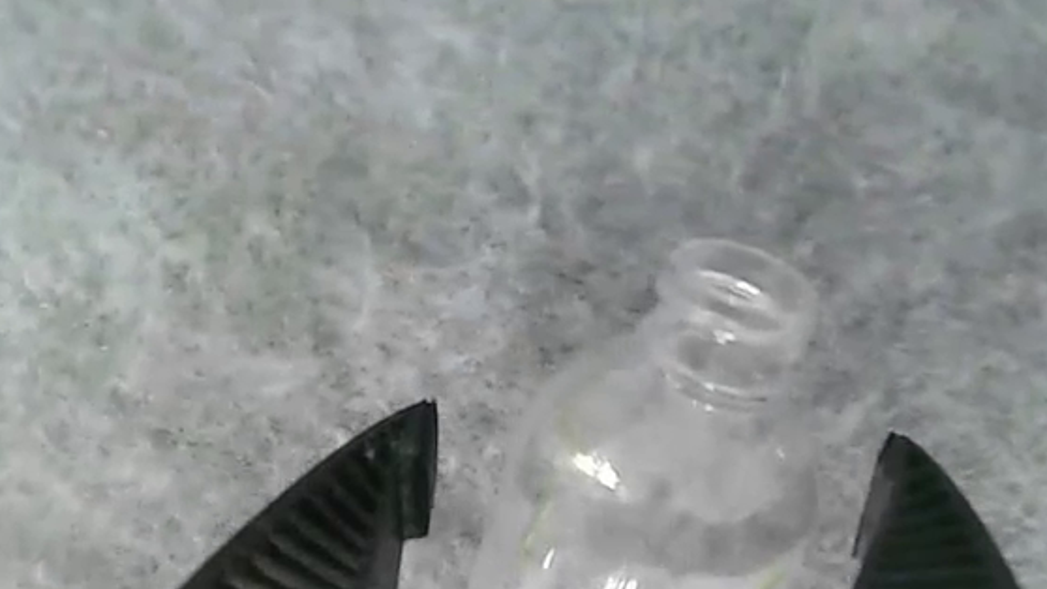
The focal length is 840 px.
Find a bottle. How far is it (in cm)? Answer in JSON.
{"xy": [655, 513], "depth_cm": 13.5}
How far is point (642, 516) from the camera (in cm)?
13.6
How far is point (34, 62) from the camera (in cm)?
12.0
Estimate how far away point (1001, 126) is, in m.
0.114
